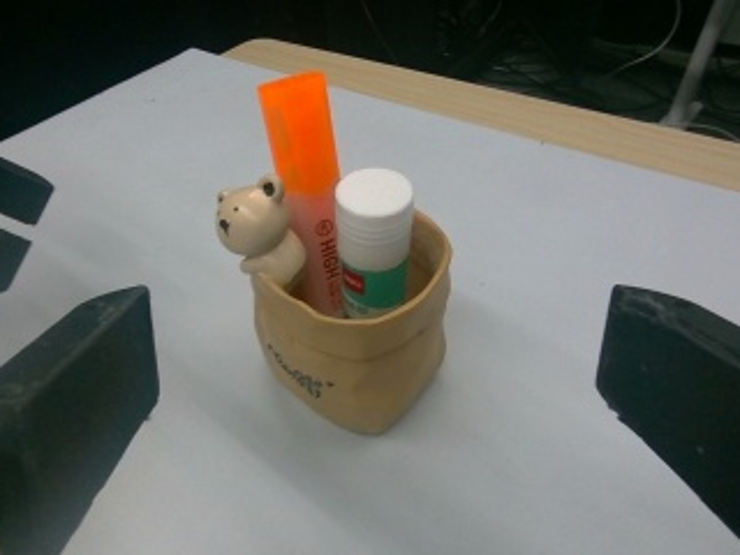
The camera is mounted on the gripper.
**Question:** Which is further off, pixel (704, 42) or the orange highlighter @ (301, 163)?
**Answer:** pixel (704, 42)

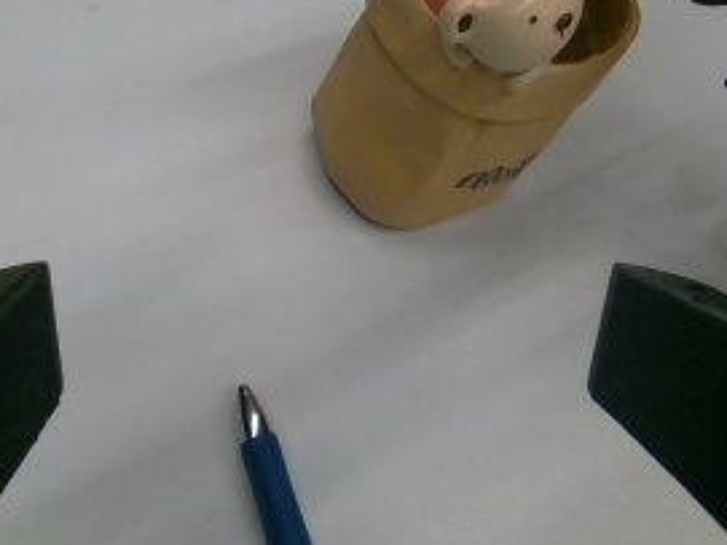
**Question:** Which is further off, the blue pen @ (277, 495) or pixel (57, 22)?
**Answer:** pixel (57, 22)

